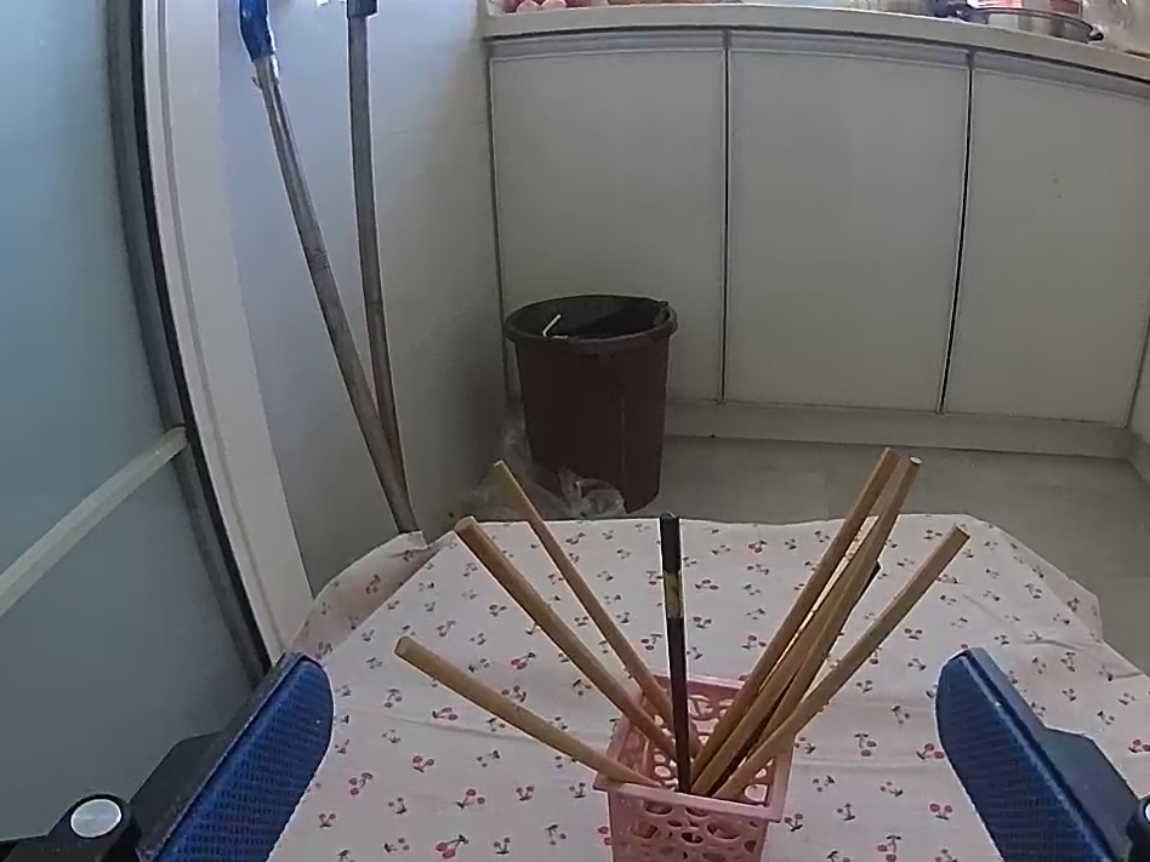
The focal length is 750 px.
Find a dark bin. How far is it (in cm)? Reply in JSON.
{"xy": [587, 354], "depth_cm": 104.0}
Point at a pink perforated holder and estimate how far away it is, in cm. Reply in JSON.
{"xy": [688, 851], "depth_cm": 29.8}
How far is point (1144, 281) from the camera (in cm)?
111.7
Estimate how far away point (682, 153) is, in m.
1.167
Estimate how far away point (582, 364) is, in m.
1.048
